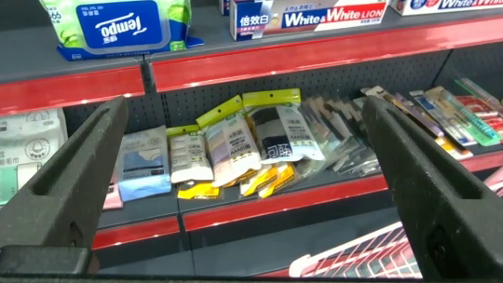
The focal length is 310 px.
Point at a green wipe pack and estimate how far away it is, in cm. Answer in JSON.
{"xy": [120, 13], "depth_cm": 37.3}
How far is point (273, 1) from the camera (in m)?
0.402
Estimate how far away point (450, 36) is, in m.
0.470
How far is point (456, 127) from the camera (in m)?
0.838
